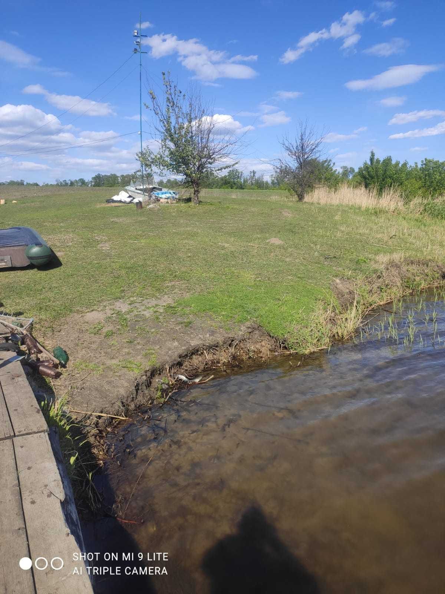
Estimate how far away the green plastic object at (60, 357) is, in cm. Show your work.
Edges: (54, 347), (67, 364)
True size: about 23.1 cm
Size in pixels = sqrt((67 - 54)^2 + (364 - 347)^2) = 21 px
Focal length: about 390 px
Depth = focal length * true size / size in pixels = 390 * 23.1 / 21 = 429.0 cm
